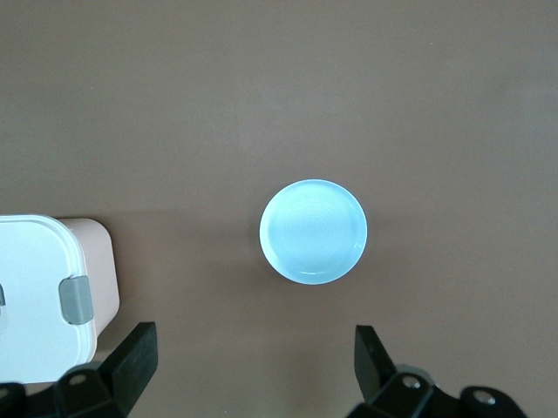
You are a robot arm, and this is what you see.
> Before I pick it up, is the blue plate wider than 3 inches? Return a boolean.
true
